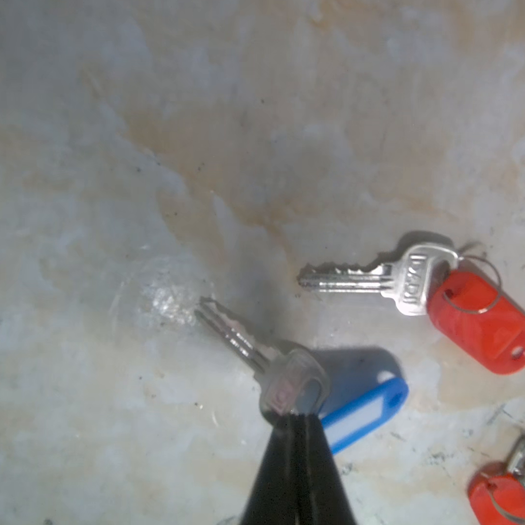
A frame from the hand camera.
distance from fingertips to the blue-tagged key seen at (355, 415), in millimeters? 29
